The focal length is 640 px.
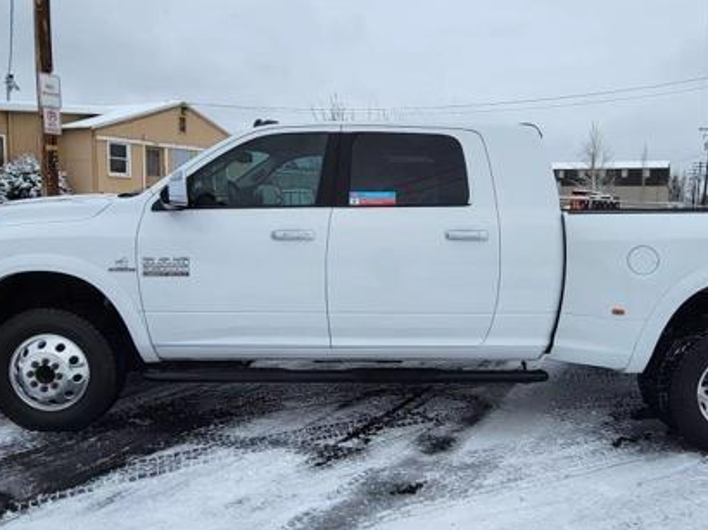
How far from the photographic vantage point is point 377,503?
11.0ft

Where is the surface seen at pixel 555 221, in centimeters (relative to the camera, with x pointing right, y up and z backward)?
(126, 27, -391)

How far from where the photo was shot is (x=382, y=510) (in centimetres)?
329

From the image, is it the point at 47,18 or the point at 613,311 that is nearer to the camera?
the point at 613,311

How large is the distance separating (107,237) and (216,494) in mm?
1739

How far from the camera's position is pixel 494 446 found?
4.07 metres

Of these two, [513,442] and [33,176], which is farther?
[33,176]

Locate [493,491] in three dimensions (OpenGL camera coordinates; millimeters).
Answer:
(767, -1242, -3468)

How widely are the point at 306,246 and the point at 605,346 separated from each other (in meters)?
1.99

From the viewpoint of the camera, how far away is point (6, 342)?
4.17 metres

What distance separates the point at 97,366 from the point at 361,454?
177 centimetres

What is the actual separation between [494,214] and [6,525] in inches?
123

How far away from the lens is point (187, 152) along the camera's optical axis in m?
27.3

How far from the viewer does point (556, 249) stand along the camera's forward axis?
3888 millimetres

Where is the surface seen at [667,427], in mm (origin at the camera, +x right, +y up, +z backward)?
(2187, -1132, -4322)

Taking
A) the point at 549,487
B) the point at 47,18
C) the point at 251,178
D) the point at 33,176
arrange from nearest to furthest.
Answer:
1. the point at 549,487
2. the point at 251,178
3. the point at 47,18
4. the point at 33,176

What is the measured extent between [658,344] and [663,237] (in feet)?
2.52

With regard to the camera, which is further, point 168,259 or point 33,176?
point 33,176

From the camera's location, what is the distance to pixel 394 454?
3948 millimetres

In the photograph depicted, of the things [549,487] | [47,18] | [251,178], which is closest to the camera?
[549,487]

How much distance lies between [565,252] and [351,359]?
5.09ft

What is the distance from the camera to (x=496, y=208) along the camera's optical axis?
156 inches

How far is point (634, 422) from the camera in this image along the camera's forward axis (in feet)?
14.7
